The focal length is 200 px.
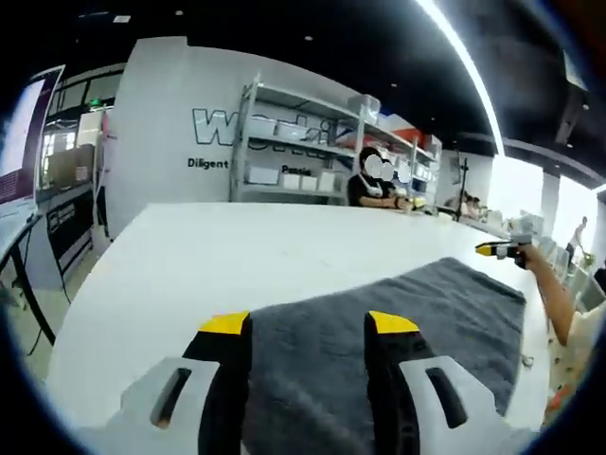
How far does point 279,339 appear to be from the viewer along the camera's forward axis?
19.2 centimetres

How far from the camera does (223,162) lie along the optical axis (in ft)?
7.348

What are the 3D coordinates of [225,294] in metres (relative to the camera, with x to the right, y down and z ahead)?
(-0.120, 0.098, 0.270)

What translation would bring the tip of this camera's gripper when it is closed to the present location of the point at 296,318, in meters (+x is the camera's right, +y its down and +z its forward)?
(-0.010, 0.062, 0.107)

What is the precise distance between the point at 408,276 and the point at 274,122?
2.270 meters

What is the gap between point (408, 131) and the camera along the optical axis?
3.865 metres

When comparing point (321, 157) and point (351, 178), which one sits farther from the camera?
point (321, 157)

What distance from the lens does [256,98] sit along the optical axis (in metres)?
2.030

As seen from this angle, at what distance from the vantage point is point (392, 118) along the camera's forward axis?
11.563 feet

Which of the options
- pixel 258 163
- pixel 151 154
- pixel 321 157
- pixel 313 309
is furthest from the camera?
pixel 321 157

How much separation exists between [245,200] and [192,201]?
0.687 meters

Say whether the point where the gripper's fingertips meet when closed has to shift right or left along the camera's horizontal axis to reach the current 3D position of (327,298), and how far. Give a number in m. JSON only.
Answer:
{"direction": "right", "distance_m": 0.034}

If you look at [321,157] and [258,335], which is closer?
[258,335]

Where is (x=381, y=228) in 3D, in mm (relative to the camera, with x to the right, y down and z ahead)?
(312, 4, 804)

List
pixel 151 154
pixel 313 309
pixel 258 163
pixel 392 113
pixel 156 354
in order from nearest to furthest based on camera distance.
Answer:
1. pixel 156 354
2. pixel 313 309
3. pixel 151 154
4. pixel 258 163
5. pixel 392 113

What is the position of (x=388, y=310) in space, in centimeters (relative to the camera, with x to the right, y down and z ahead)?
(12.4, 12.5, 26.8)

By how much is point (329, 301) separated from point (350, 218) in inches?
27.14

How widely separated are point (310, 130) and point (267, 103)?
75.6 centimetres

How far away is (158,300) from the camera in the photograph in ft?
0.697

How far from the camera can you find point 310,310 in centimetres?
25.4

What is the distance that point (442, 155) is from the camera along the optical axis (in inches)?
179.38

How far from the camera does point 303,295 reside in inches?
11.92

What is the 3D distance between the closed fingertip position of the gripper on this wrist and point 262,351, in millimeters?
98

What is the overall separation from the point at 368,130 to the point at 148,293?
3.299 metres

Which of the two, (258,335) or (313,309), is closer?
(258,335)

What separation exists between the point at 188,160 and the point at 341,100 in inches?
97.34

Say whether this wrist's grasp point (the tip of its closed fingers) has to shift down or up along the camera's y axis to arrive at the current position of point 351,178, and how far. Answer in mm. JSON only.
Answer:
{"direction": "up", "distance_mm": 485}
